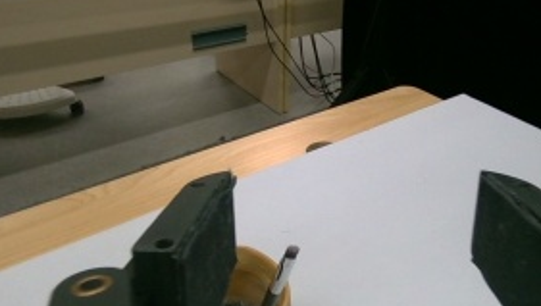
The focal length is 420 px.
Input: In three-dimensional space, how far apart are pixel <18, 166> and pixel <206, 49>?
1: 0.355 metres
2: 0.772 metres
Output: 2
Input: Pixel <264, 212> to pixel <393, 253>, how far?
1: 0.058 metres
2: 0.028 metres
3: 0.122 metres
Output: 3
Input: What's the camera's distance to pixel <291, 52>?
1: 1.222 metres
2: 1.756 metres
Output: 2
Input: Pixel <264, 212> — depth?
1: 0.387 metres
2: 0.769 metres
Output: 1
